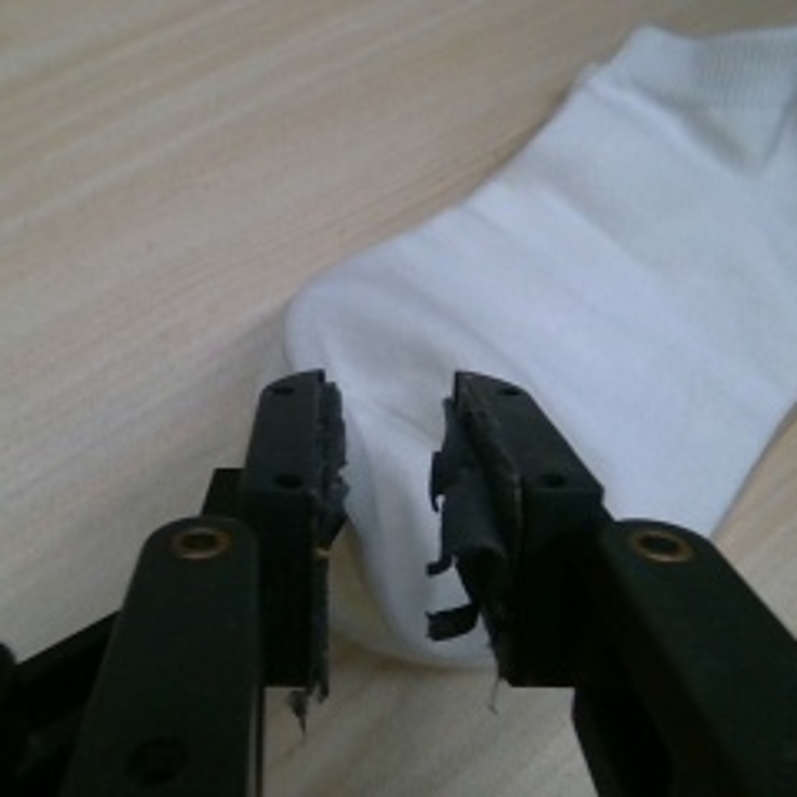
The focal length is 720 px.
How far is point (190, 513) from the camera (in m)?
0.125
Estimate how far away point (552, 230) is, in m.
0.166
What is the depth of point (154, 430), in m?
0.130
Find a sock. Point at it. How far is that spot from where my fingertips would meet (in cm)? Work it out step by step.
Where the fingertips would meet: at (394, 440), depth ~ 11.2 cm
Sock: at (652, 273), depth ~ 16.6 cm
Forward = object depth - fingertip depth = 16.6 - 11.2 = 5.4 cm
Right of the fingertips ~ 6.5 cm
Down from the fingertips ~ -3.5 cm
Straight-line distance = sqrt(forward**2 + right**2 + down**2) = sqrt(5.4**2 + 6.5**2 + (-3.5)**2) = 9.1 cm
